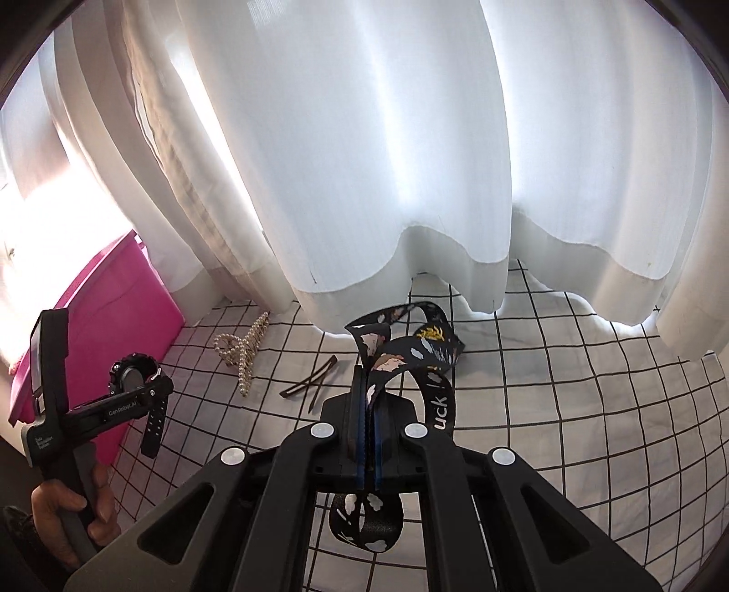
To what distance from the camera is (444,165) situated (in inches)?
7.94

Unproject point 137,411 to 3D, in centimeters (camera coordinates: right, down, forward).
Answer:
(-17.7, 8.0, 15.3)

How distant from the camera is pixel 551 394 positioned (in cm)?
19.7

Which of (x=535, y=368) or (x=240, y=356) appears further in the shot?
(x=240, y=356)

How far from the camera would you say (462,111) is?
0.147 meters

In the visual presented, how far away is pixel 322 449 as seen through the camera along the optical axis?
0.074 meters

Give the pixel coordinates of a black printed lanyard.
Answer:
[410, 360]

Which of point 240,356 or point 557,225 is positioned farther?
point 240,356

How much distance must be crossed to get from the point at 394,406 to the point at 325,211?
16.5 cm

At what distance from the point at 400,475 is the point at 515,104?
0.860ft

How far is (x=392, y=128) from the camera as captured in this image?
0.218 meters

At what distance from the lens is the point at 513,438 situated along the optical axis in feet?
0.603

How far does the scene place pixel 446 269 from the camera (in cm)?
31.1

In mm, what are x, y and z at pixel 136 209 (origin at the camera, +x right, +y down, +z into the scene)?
(-305, -133, 262)

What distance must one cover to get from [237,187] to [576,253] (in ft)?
1.171

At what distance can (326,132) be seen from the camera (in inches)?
6.78

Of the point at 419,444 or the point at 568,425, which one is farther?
the point at 568,425

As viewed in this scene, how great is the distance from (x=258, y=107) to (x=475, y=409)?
287 mm
